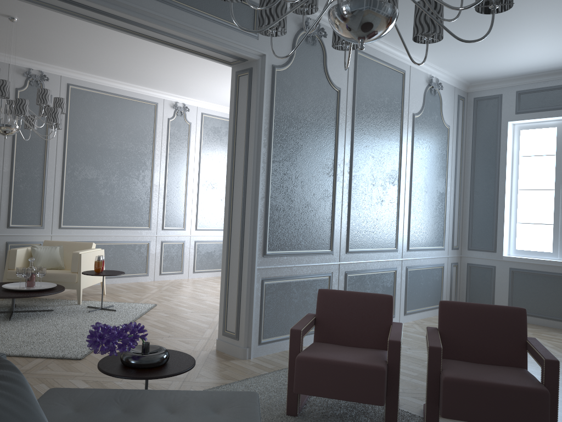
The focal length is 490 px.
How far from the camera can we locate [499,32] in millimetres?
4266

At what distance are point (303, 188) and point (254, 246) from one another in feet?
2.22

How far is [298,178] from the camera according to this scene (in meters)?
3.88

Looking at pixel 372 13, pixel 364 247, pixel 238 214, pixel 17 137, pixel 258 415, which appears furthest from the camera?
pixel 17 137

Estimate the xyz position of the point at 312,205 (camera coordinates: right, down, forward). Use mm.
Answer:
(260, 22, 4004)

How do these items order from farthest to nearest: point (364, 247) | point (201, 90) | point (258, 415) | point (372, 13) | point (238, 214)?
point (201, 90), point (364, 247), point (238, 214), point (258, 415), point (372, 13)

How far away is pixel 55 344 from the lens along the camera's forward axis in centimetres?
363

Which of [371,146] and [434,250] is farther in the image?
[434,250]

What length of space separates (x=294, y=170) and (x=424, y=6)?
81.7 inches

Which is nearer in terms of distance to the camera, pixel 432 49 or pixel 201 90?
pixel 432 49

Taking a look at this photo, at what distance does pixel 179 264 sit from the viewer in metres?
7.37

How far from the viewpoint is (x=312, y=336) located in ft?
13.2

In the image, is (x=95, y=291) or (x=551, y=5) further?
(x=95, y=291)

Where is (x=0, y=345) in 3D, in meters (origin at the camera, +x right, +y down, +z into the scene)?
(-2.04, 1.04, 3.55)

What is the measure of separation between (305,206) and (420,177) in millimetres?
1841

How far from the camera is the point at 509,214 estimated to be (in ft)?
18.6

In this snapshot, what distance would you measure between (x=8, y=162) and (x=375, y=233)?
429cm

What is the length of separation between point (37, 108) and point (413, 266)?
15.7ft

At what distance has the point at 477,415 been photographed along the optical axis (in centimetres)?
217

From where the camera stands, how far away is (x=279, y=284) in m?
3.75

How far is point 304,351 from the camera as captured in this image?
253cm

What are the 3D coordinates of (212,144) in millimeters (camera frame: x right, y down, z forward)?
(-1098, -919, 7760)

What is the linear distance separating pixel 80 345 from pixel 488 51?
4.48 metres
